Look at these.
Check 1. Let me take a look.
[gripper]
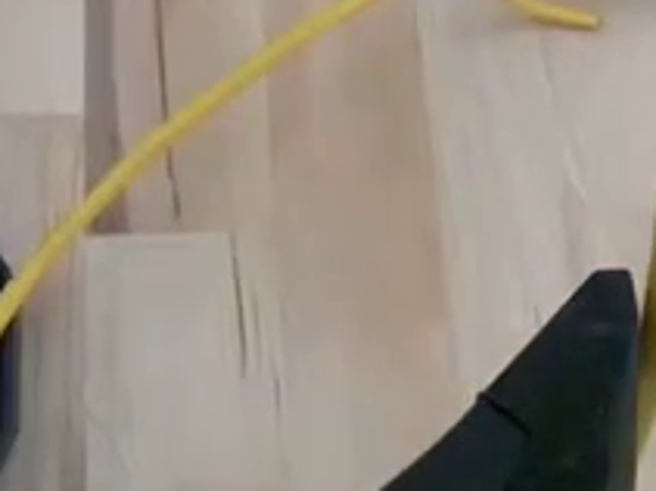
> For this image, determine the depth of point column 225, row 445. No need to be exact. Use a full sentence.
Point column 225, row 445 is at a depth of 255 mm.
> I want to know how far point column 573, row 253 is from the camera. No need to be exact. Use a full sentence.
Judging by eye, point column 573, row 253 is 280 mm from the camera.
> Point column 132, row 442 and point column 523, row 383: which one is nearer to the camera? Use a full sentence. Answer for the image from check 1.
Point column 132, row 442 and point column 523, row 383 differ in depth, and the closer of them is point column 523, row 383.
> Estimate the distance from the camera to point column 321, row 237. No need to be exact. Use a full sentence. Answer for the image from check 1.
The camera depth at point column 321, row 237 is 271 mm.
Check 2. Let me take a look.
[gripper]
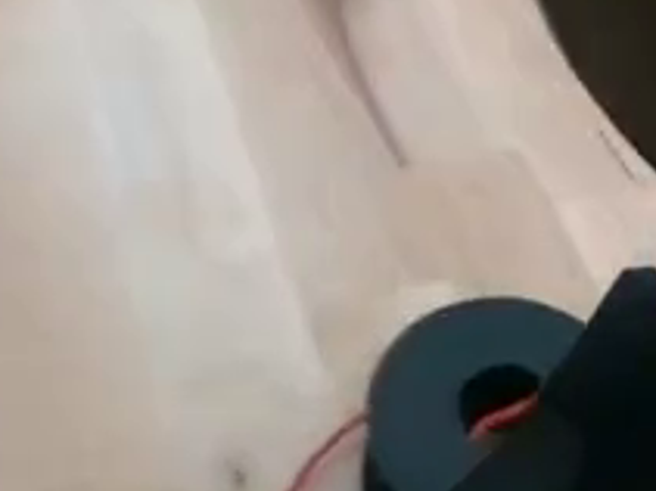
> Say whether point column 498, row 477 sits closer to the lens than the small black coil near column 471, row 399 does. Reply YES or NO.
YES
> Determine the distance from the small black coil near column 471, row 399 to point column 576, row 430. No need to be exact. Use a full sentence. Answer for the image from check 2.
The small black coil near column 471, row 399 and point column 576, row 430 are 184 mm apart.
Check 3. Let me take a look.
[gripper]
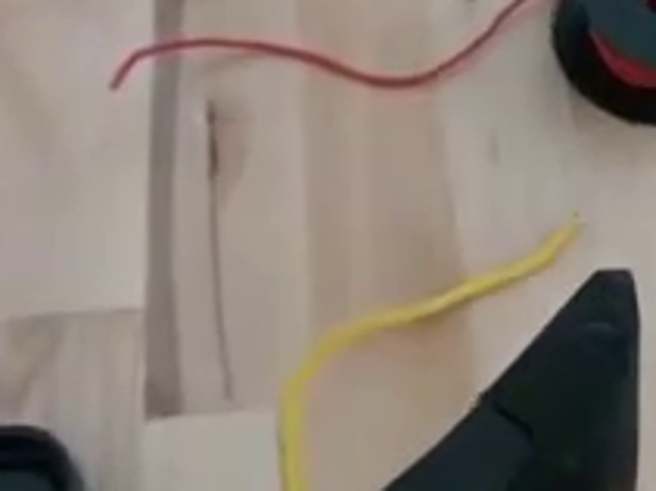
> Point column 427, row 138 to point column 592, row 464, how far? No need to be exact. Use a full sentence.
In the real scene, point column 427, row 138 and point column 592, row 464 are separated by 262 mm, point to point.
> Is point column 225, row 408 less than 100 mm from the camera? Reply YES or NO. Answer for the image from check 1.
NO
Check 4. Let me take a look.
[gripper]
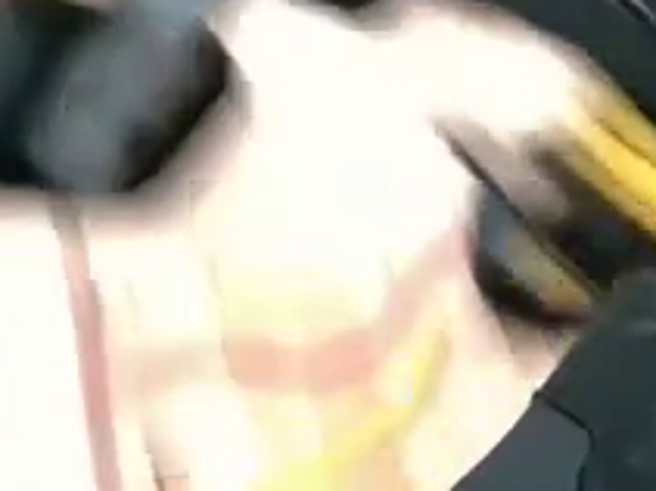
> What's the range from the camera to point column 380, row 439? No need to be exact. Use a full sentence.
The distance from the camera to point column 380, row 439 is 330 mm.
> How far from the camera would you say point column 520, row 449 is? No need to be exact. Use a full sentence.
The depth of point column 520, row 449 is 68 mm.
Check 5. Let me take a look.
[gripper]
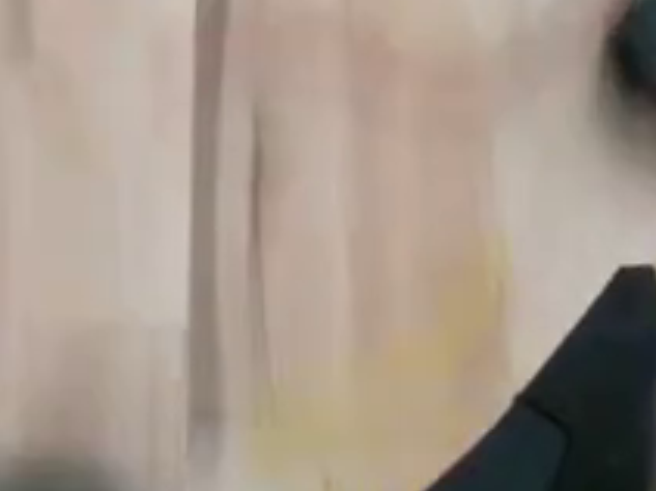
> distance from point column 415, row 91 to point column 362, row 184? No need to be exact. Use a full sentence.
Measured in 3D, the distance from point column 415, row 91 to point column 362, row 184 is 37 mm.
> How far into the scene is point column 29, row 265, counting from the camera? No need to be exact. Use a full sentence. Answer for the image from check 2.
The distance between the lens and point column 29, row 265 is 315 mm.
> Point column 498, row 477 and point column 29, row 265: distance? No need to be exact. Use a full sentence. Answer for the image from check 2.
As the crow flies, point column 498, row 477 to point column 29, row 265 is 266 mm.
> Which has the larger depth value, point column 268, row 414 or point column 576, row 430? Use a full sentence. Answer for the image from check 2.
Ranking point column 268, row 414 and point column 576, row 430 by depth, the farther comes out as point column 268, row 414.
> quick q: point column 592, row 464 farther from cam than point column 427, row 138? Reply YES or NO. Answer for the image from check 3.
NO
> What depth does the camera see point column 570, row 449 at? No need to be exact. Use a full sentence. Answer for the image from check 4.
Point column 570, row 449 appears at a camera distance of 67 mm.
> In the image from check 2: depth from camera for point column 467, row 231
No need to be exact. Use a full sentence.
The estimated depth of point column 467, row 231 from the camera is 324 mm.
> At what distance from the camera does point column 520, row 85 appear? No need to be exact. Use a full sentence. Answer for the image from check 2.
Point column 520, row 85 is at a depth of 367 mm.
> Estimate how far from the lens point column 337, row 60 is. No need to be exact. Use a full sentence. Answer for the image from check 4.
The estimated depth of point column 337, row 60 from the camera is 412 mm.
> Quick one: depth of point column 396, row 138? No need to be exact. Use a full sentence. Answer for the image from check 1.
Along the camera's viewing axis, point column 396, row 138 is 282 mm out.
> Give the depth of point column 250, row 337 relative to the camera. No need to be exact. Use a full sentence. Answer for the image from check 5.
The camera depth at point column 250, row 337 is 300 mm.
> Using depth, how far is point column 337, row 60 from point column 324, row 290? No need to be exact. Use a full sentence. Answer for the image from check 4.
The 3D distance between point column 337, row 60 and point column 324, row 290 comes to 103 mm.
